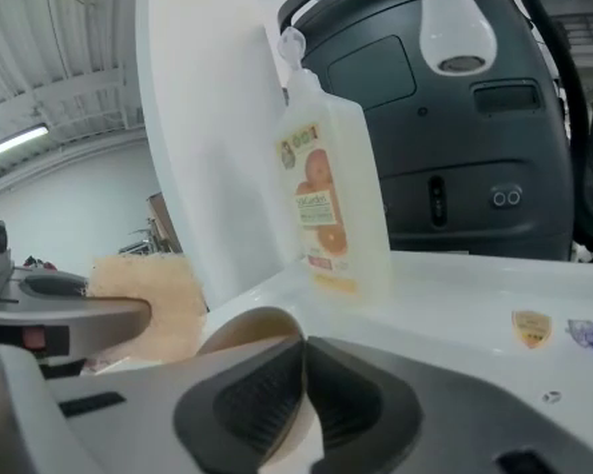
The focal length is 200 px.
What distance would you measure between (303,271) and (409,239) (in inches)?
8.51

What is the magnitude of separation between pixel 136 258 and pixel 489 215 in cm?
45.6

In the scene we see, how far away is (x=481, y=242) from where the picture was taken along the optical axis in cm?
26.7

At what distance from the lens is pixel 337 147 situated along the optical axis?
0.17 metres

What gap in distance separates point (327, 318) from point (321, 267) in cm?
6.2

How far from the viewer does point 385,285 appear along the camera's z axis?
0.21 m

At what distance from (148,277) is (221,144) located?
231mm

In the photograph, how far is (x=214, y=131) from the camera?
0.28 metres

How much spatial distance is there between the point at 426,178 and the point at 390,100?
15.0cm

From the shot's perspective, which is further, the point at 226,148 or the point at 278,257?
the point at 278,257

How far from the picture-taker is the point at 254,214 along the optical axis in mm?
330

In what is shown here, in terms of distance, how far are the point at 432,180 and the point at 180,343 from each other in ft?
1.32

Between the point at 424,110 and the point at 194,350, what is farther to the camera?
the point at 424,110

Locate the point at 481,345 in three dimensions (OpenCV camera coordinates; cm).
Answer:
(15.1, 9.0, 11.6)

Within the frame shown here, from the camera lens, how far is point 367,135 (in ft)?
0.60

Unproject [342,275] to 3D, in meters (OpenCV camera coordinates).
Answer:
(0.050, 0.042, 0.213)

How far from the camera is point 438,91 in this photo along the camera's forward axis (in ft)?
0.78

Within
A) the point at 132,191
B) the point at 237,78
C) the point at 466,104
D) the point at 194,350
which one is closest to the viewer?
the point at 194,350

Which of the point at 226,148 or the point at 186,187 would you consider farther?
the point at 226,148

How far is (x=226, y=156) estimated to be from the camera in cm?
29.6

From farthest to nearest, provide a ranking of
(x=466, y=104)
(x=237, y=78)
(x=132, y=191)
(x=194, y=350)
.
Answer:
1. (x=132, y=191)
2. (x=237, y=78)
3. (x=466, y=104)
4. (x=194, y=350)

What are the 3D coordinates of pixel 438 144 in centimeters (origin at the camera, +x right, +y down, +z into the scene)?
(22.9, -15.2, 26.8)

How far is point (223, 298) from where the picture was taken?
0.30 meters
